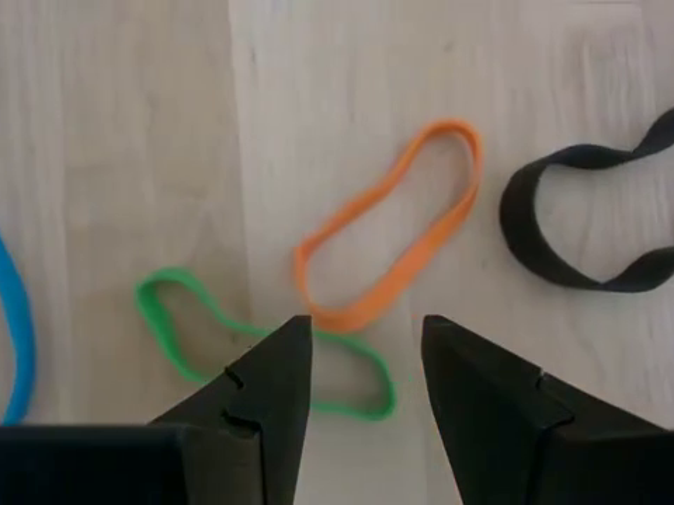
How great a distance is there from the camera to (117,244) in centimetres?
12.3

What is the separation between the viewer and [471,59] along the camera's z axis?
14.8cm

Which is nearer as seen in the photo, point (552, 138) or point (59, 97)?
point (59, 97)

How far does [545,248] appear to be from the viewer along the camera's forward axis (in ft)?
0.452

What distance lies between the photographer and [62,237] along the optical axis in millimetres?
121

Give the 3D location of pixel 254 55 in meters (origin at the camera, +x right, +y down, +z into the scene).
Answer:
(-0.025, -0.059, 0.135)

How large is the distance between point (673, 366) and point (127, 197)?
179 mm

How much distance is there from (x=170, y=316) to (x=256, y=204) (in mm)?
40

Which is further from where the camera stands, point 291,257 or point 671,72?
point 671,72

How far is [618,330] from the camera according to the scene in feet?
0.490

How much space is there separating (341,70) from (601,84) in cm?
8.9

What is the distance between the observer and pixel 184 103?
13.0 centimetres

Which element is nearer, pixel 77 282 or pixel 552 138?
pixel 77 282

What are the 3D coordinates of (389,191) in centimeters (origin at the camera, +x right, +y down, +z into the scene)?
(1.6, -1.8, 13.9)

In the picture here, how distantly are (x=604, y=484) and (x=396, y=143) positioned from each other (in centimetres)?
10.9

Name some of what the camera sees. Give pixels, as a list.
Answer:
- green band (195, 334)
- orange band (392, 223)

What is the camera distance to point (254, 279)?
0.129 m

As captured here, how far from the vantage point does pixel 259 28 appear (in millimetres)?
136
